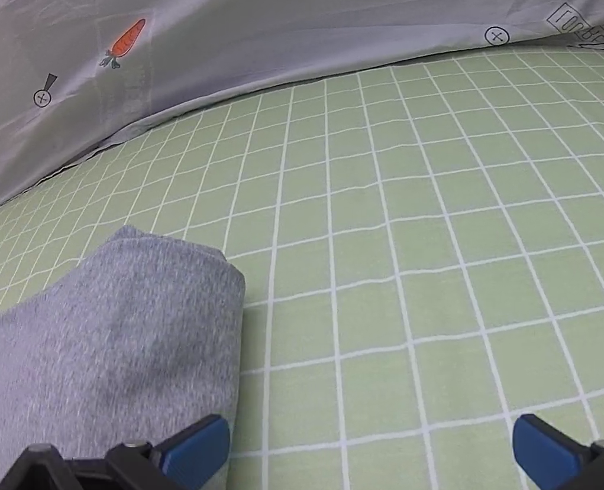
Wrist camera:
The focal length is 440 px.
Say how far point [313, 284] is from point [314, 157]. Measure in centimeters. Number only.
14.8
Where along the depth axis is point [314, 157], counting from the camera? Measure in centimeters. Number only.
37.5
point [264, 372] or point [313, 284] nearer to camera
point [264, 372]
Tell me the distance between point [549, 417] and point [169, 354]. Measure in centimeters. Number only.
17.9
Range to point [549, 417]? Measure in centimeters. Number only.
16.4
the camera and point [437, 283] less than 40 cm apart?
yes
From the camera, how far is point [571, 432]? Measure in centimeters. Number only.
15.5
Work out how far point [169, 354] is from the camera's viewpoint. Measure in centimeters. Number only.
19.9
